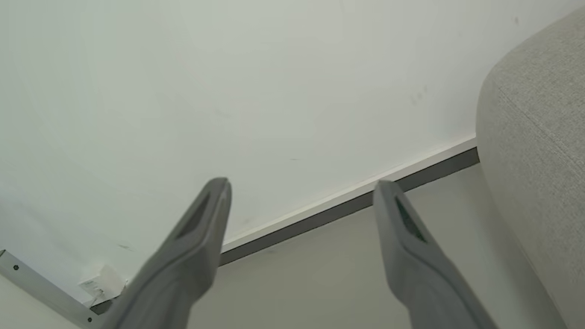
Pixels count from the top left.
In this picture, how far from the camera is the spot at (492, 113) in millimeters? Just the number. 397
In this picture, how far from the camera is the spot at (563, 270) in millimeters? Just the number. 283
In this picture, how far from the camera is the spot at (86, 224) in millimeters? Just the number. 949
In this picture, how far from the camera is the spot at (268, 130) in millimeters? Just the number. 754
